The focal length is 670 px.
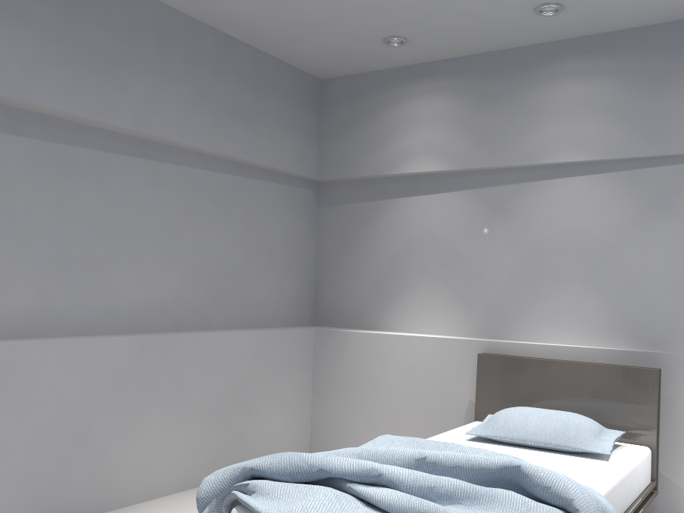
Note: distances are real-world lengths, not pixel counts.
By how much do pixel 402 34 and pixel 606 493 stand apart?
9.20 feet

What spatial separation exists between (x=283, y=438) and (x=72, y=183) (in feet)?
7.02

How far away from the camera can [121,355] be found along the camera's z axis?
11.6ft

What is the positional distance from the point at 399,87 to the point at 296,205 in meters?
1.12

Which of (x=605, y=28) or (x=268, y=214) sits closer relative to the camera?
(x=605, y=28)

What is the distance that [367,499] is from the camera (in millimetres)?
2264

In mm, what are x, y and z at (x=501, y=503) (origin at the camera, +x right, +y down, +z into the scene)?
(539, 833, 2233)

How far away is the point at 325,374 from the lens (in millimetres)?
4680

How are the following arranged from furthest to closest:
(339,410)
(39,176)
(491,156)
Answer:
(339,410)
(491,156)
(39,176)

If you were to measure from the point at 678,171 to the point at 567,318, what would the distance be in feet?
3.39

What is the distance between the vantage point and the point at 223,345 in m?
4.09

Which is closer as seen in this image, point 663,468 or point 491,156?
point 663,468

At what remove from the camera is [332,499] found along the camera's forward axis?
218cm

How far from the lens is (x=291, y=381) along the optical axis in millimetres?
4561

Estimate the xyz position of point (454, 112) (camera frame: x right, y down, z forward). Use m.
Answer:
(0.74, -0.95, 4.43)

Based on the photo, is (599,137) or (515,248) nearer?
(599,137)

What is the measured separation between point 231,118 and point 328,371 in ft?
5.98

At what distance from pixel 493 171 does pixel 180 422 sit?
247cm

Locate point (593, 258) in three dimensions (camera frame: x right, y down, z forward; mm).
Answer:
(1486, 13, 3927)

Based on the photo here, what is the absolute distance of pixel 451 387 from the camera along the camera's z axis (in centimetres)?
423

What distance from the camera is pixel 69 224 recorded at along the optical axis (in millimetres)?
3452

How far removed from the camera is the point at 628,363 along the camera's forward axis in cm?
374

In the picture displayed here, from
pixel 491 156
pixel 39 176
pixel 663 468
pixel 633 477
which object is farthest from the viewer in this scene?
pixel 491 156
